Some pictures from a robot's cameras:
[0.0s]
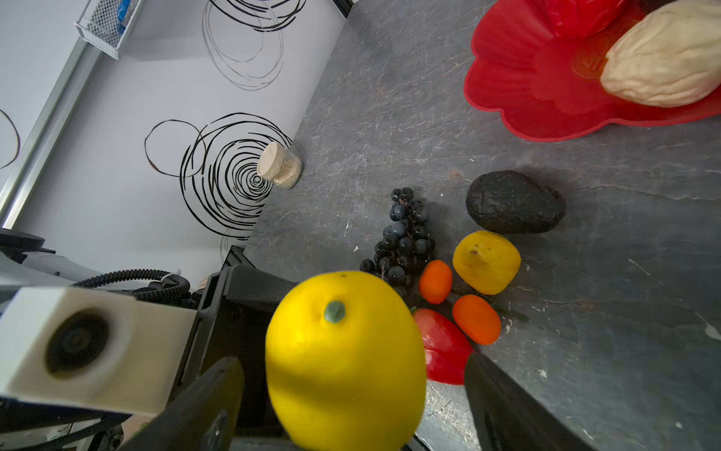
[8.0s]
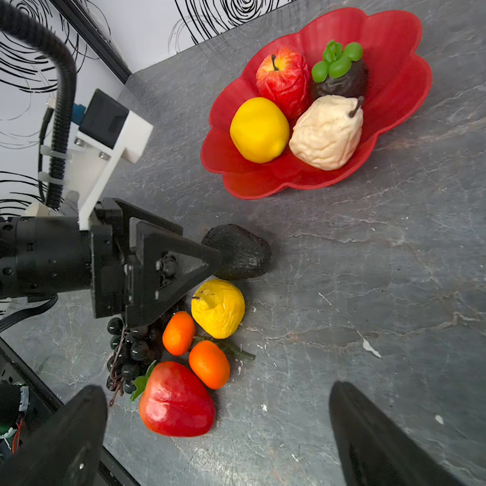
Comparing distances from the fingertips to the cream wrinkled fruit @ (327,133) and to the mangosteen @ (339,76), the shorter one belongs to the cream wrinkled fruit.
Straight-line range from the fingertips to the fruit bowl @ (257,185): 255 millimetres.
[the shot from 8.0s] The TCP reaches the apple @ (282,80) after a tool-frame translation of 82 millimetres right, 102 millimetres up and 303 millimetres forward.
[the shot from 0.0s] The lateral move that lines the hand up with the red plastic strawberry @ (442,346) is 84 millimetres right.
